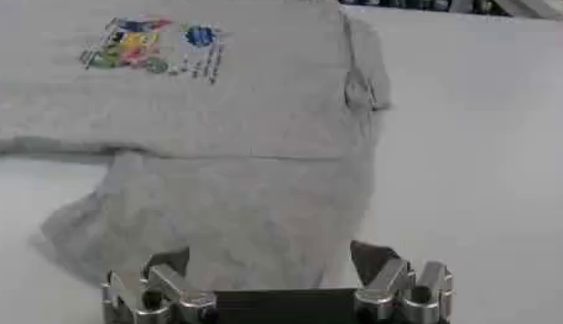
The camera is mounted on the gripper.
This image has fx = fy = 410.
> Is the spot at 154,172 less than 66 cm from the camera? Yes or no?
Yes
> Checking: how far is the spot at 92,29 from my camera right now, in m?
~0.483 m
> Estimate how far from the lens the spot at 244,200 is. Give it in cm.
~28.7 cm
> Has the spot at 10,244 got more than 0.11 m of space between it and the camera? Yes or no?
Yes
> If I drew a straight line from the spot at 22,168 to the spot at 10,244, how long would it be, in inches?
~2.9 in
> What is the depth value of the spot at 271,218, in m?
~0.277 m
